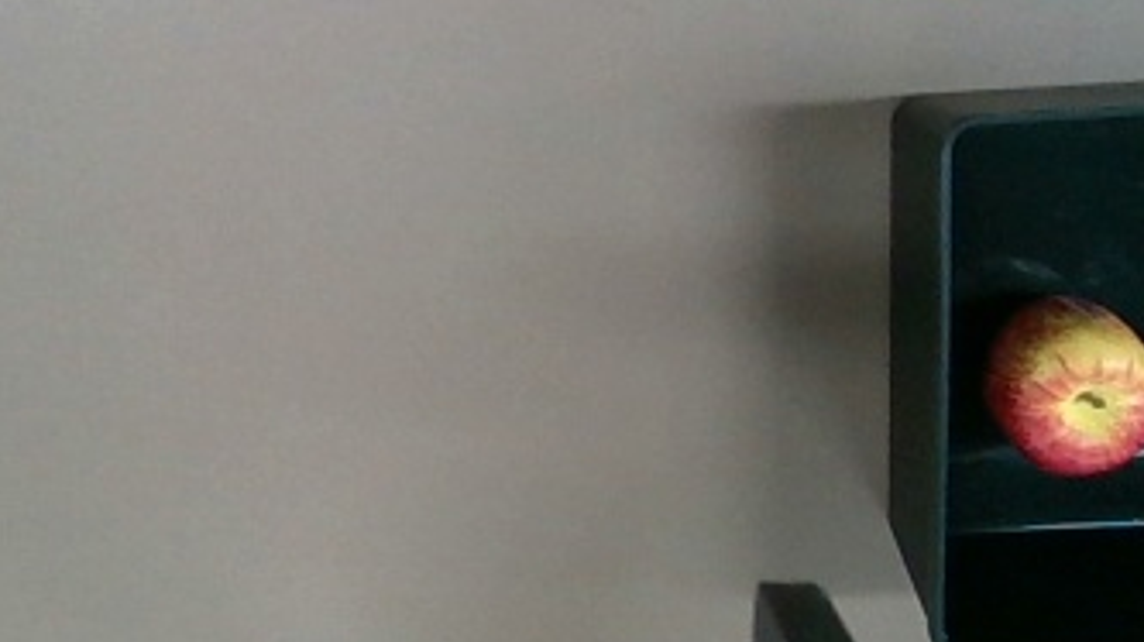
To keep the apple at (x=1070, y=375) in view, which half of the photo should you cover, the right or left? left
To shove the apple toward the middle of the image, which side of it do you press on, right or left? right
